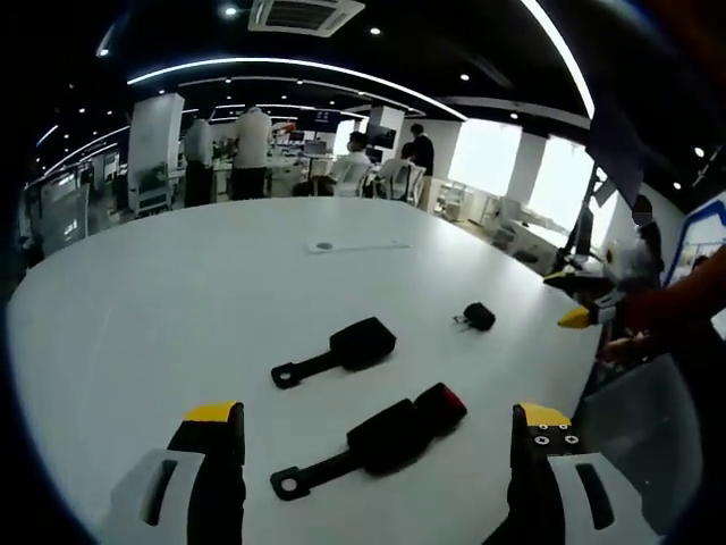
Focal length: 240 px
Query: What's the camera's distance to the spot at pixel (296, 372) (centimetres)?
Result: 25.6 centimetres.
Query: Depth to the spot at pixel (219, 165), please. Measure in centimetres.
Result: 229.5 centimetres.
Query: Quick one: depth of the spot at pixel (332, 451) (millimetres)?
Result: 191 millimetres.
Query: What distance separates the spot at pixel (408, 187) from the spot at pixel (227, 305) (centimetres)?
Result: 283.6 centimetres.
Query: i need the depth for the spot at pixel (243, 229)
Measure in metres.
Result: 0.592 metres.
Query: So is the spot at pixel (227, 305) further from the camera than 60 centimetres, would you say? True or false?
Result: False.
